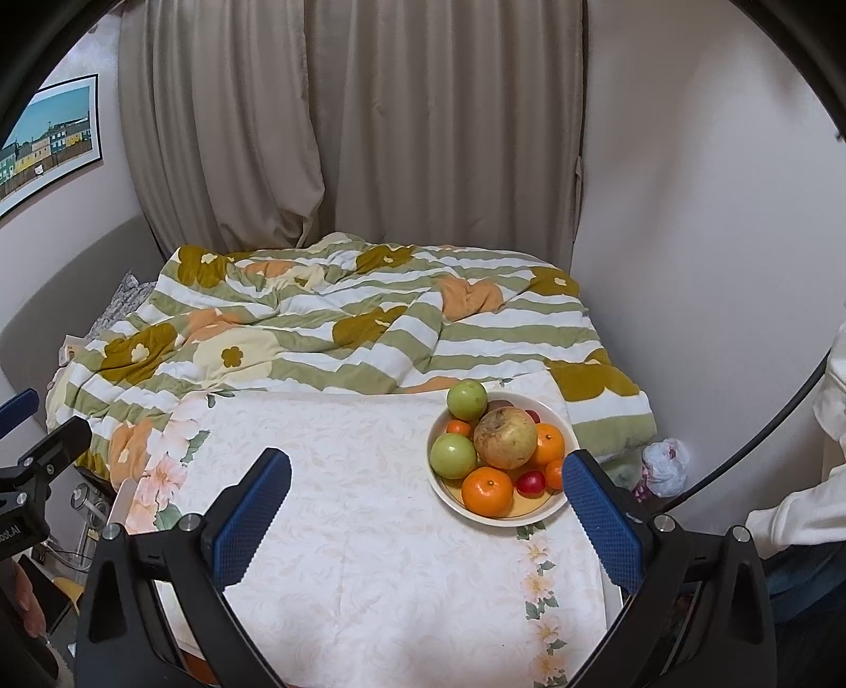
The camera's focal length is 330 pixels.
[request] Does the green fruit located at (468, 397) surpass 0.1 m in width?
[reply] no
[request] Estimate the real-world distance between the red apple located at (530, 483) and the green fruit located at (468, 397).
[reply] 0.130 m
